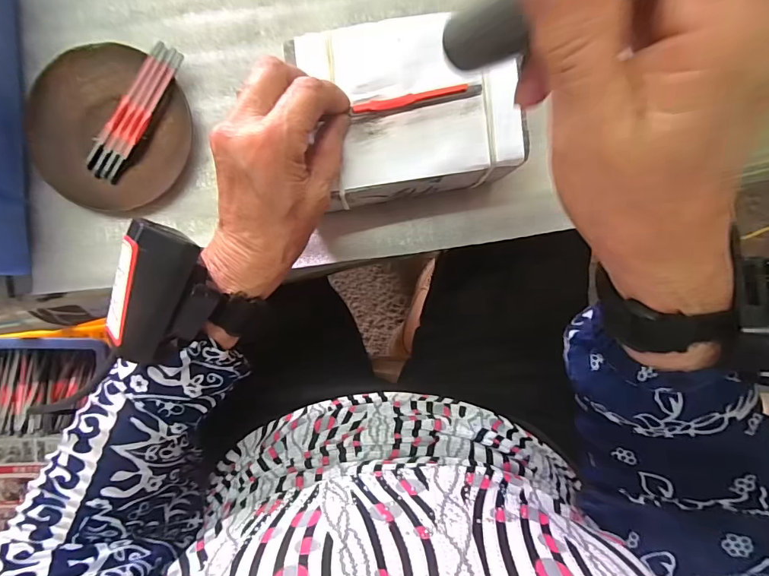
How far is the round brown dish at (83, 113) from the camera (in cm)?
31.2
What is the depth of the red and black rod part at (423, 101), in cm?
26.1
